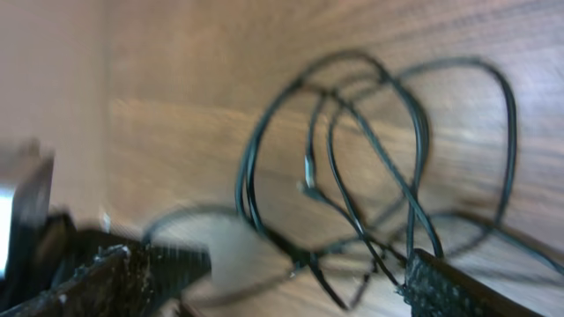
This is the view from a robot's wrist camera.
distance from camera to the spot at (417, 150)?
The spot at (417, 150) sits about 9.7 in away.
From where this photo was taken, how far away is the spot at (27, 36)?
That's 24.3 in.
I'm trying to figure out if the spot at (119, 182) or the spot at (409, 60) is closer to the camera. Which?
The spot at (409, 60) is closer to the camera.
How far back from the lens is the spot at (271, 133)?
It's 14.2 in away.
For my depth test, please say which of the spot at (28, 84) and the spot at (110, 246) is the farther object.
the spot at (28, 84)
